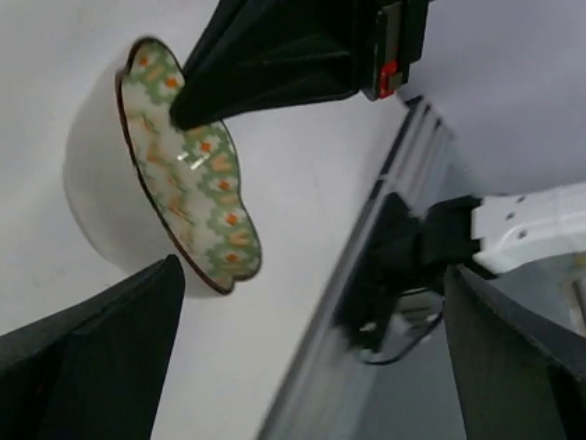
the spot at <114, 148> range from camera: 6.4in
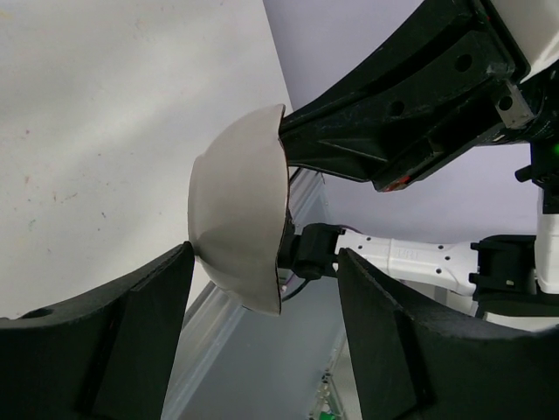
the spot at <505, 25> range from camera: 5.8in
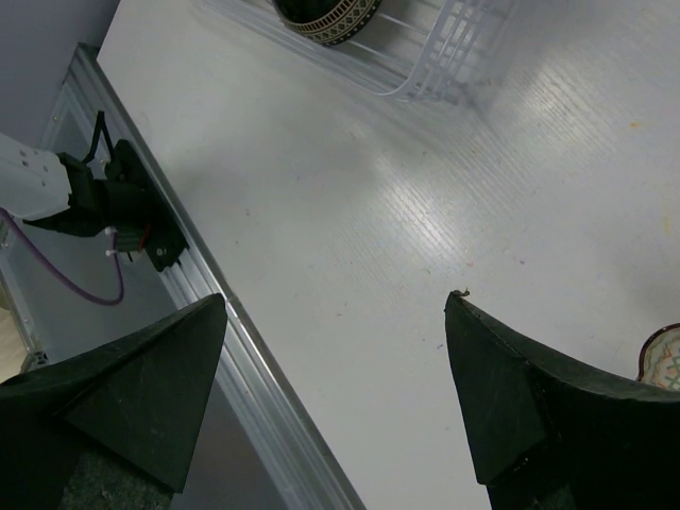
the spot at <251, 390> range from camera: 20.0in
